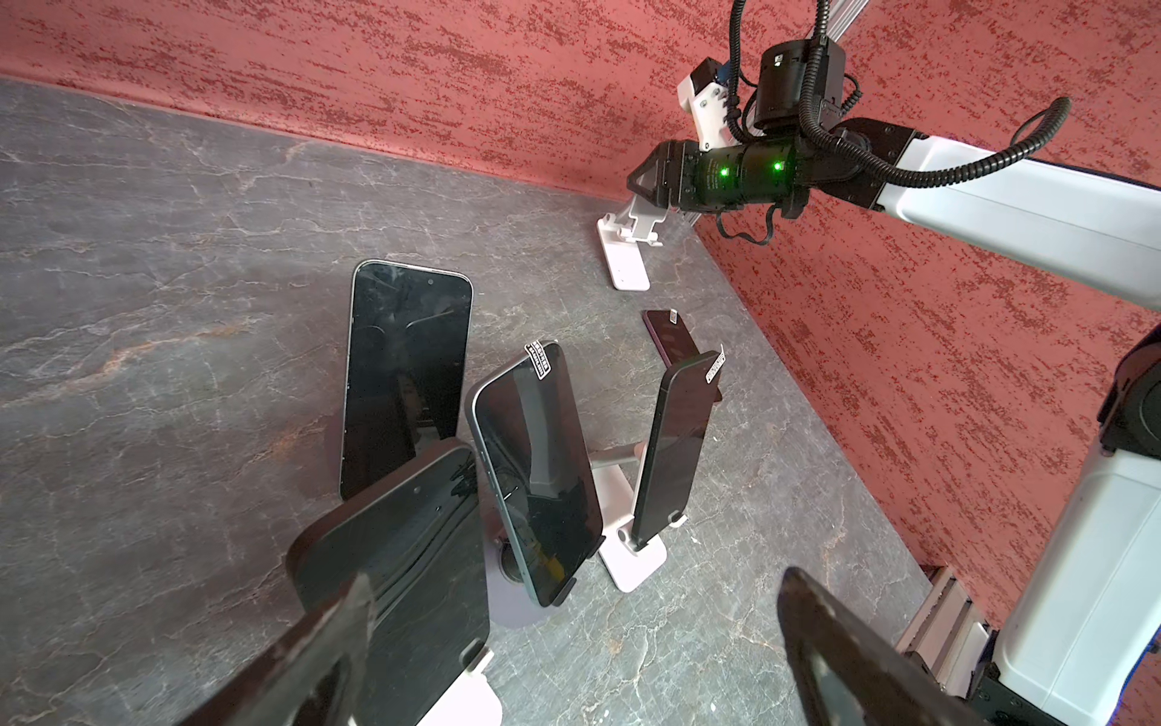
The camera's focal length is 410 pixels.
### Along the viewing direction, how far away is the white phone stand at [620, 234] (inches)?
22.9 in

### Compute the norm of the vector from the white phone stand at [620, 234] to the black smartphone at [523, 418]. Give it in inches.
16.4 in

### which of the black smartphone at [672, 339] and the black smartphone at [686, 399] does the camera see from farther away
the black smartphone at [672, 339]

